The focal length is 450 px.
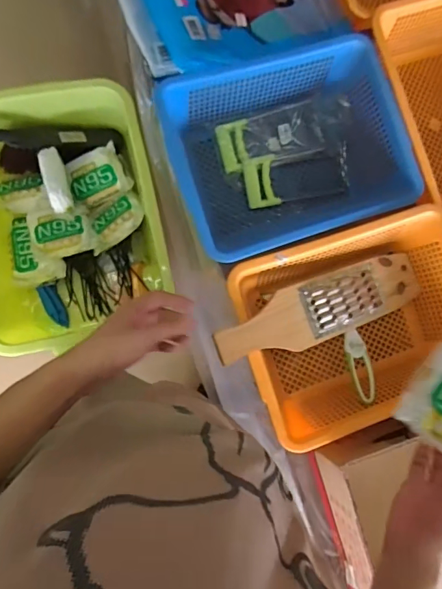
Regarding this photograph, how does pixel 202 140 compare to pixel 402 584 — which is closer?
pixel 402 584

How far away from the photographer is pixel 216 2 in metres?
0.77

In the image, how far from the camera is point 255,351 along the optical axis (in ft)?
2.15

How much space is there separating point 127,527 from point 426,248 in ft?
2.16

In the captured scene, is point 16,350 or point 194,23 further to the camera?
point 16,350

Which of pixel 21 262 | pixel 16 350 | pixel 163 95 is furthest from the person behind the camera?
pixel 21 262

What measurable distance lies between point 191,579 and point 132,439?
5.63 inches

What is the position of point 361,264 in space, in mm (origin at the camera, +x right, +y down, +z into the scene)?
(234, -50, 755)

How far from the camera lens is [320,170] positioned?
819 mm

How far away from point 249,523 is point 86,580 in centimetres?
13.7

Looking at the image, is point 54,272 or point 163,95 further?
point 54,272

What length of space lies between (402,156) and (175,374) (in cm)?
97.4

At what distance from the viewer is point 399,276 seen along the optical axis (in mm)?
776

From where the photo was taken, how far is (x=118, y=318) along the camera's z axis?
1.564 feet

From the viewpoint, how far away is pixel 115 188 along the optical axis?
101.8 cm

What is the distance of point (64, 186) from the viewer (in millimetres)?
938

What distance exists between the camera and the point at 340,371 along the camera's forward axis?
31.40 inches

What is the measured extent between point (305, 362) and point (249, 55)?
0.53 metres

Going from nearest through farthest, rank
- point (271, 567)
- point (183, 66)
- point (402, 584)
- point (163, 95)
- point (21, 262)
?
point (271, 567), point (402, 584), point (163, 95), point (183, 66), point (21, 262)

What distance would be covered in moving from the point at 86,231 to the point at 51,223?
0.249 feet

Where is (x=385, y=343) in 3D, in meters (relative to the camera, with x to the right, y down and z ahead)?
(0.300, 0.089, 0.828)

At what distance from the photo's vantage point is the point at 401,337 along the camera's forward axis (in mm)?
825

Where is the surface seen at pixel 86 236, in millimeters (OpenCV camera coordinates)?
(-301, -129, 1016)
